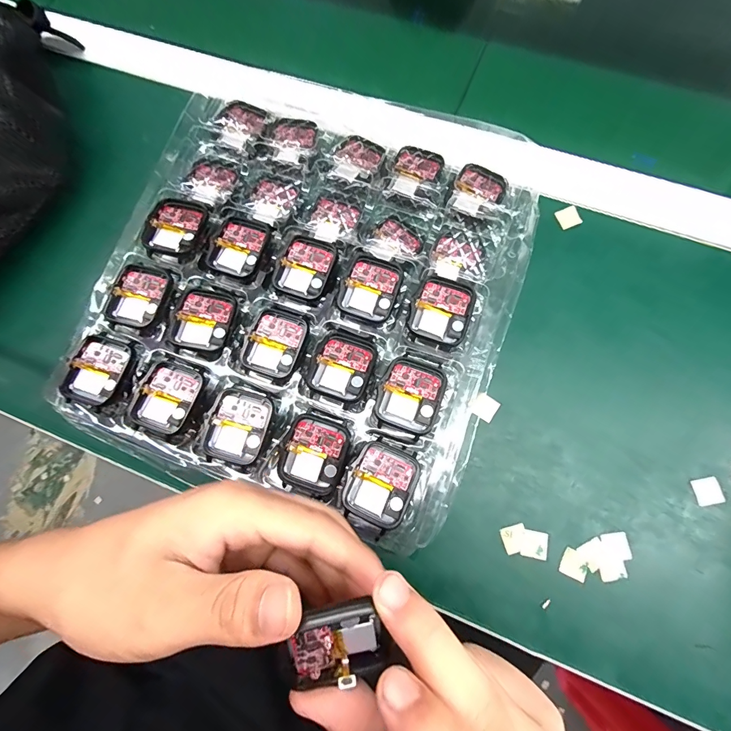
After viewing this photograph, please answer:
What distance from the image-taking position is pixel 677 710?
0.207 metres

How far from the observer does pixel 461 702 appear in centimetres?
11.4

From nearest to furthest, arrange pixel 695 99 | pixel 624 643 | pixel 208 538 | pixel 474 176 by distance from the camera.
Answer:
pixel 208 538, pixel 624 643, pixel 474 176, pixel 695 99

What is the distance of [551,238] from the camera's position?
0.894 feet

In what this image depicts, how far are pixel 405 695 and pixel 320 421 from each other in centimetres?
13.8

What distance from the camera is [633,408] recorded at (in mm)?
241

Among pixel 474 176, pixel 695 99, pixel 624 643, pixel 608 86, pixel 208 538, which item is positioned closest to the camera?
pixel 208 538

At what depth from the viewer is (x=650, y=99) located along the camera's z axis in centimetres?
69.5

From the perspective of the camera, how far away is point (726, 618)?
21.8 centimetres

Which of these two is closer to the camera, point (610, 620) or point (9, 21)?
point (610, 620)

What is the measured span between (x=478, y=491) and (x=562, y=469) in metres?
0.055

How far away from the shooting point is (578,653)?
0.216 meters

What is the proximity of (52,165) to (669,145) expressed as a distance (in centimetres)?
96.2

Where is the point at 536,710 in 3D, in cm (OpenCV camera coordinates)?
(6.9, 14.0, 15.0)

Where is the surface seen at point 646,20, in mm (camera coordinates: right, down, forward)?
(485, -596, 635)

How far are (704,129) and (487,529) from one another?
0.862m

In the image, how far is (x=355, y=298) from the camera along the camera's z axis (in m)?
0.248

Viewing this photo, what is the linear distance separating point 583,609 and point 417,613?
0.518ft

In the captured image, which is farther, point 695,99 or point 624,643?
point 695,99

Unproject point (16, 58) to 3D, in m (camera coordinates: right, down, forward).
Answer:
(-0.253, -0.222, 0.267)

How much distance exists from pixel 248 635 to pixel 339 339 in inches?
6.37

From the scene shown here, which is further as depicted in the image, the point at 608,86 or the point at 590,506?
the point at 608,86

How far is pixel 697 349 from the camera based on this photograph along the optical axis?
0.248m
